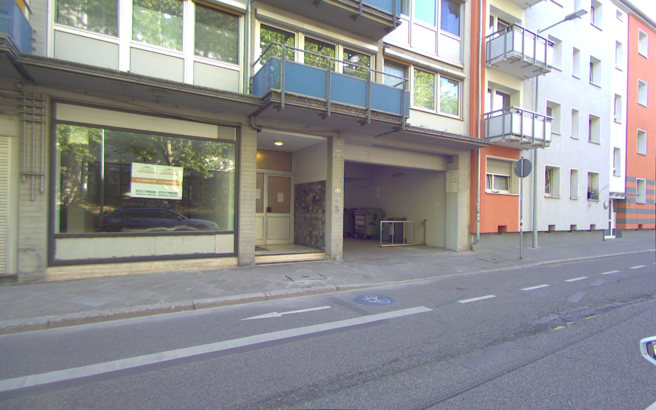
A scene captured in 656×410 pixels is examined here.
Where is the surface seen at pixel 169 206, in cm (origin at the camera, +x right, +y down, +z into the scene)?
(-960, -8, 2008)

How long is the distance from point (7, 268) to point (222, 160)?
4725mm

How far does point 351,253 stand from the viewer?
1016cm

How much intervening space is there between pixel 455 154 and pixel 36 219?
1173 cm

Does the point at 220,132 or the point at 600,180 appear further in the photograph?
the point at 600,180

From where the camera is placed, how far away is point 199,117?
777cm

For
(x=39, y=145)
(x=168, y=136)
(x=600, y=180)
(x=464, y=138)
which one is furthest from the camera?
(x=600, y=180)

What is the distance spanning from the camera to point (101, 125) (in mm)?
6831

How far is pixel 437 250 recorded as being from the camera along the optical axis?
38.1 ft

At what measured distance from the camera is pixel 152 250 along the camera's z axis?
7.32 metres

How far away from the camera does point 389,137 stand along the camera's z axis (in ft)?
34.4

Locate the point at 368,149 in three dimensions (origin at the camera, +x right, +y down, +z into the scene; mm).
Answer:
(1198, -1779, 10748)

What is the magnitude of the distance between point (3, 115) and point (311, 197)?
6798 millimetres

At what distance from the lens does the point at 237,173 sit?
811cm

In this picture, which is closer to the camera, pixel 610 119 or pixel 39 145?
pixel 39 145

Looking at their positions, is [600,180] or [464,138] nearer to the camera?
[464,138]

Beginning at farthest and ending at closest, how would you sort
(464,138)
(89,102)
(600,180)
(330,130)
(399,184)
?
1. (600,180)
2. (399,184)
3. (464,138)
4. (330,130)
5. (89,102)

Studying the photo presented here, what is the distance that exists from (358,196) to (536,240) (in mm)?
8326

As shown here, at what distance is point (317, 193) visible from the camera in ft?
32.6

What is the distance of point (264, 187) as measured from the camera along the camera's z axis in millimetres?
11003

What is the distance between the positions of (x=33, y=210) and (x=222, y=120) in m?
3.99

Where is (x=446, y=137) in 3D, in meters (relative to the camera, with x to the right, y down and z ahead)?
(3.64, -2.11, 10.59)

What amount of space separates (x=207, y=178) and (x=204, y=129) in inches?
146
